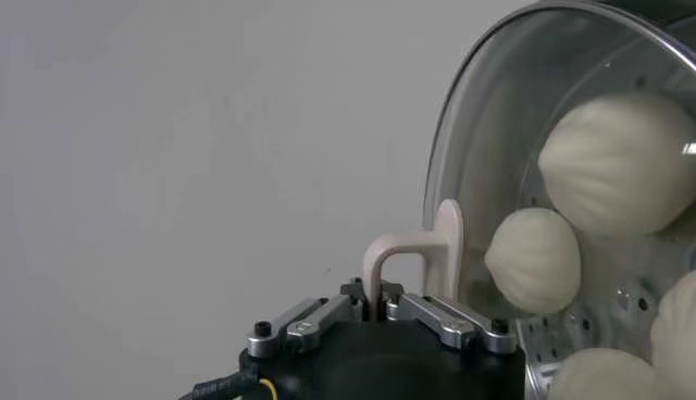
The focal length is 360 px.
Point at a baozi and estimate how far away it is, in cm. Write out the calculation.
Location: (617, 166)
Endpoints: (617, 95), (617, 235)
Size in pixels = 235 - 95 = 140 px
Real size ≈ 6.9 cm
Distance from the camera = focal length · real size / size in pixels = 360 · 6.9 / 140 = 17.7 cm
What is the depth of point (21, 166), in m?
0.482
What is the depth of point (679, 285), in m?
0.135
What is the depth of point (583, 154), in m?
0.172
